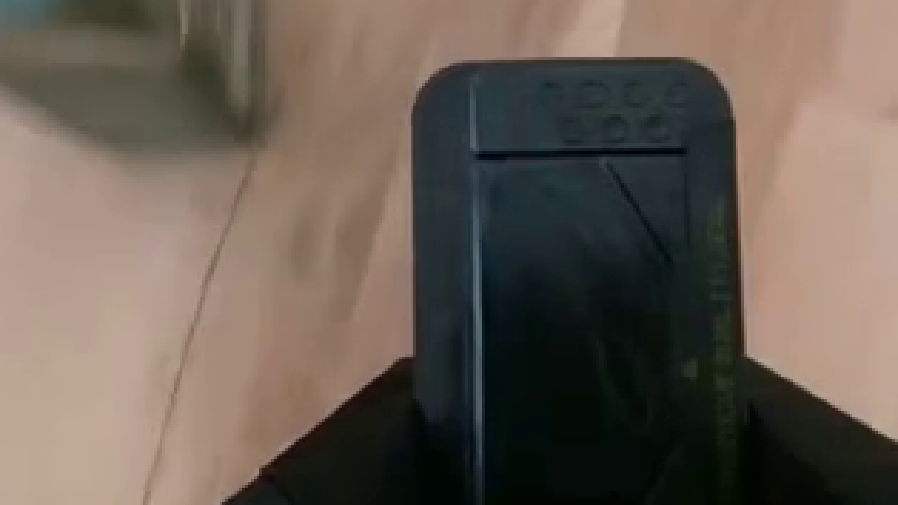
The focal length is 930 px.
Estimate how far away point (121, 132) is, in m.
0.197
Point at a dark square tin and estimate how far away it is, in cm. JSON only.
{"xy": [580, 312], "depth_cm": 8.5}
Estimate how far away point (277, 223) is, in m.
0.219
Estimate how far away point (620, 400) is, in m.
0.084
